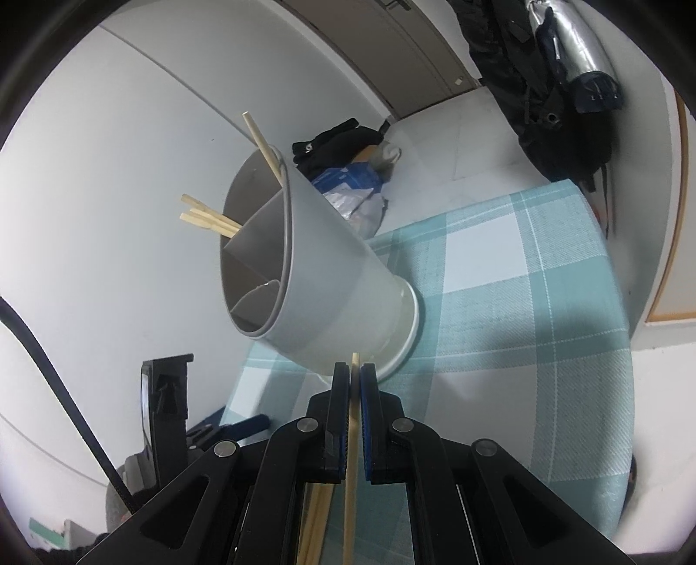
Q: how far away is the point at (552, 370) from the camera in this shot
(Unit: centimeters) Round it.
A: 12 cm.
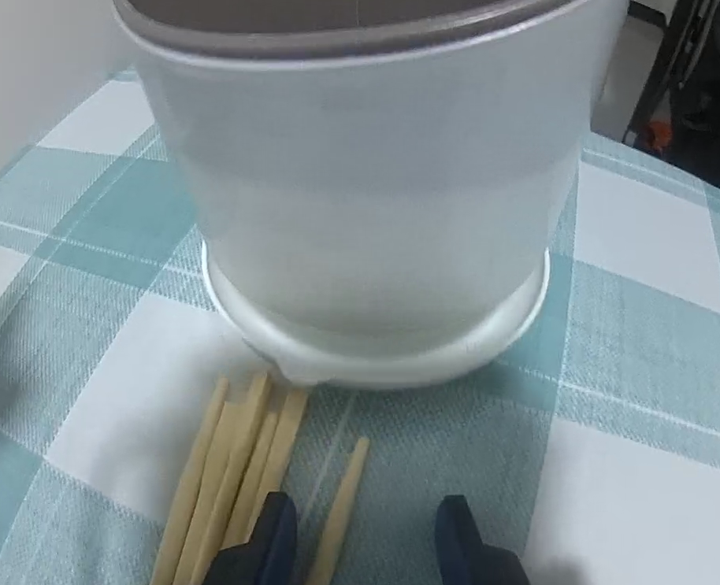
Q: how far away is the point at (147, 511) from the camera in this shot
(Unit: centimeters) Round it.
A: 12 cm.
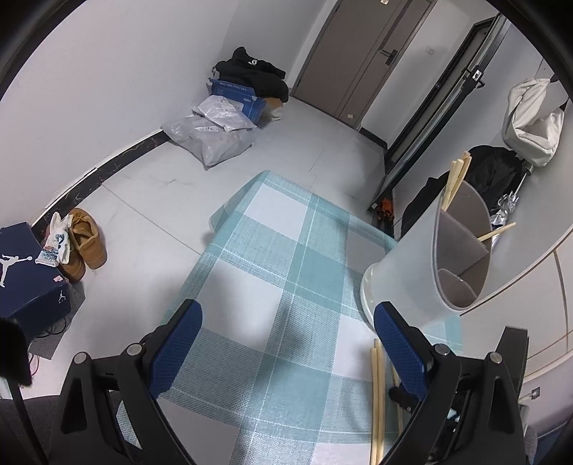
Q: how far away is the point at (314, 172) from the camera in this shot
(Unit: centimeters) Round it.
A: 122 cm.
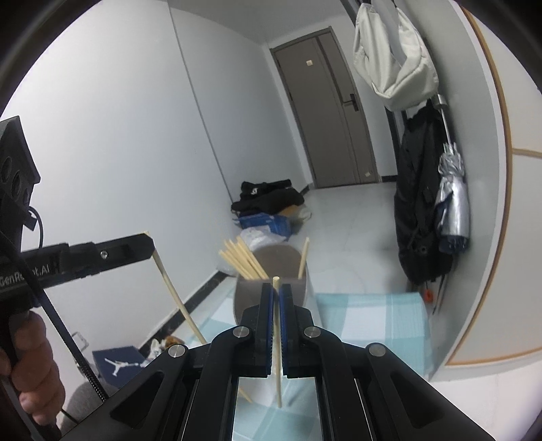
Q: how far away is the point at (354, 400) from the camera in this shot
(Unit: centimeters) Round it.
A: 4 cm.
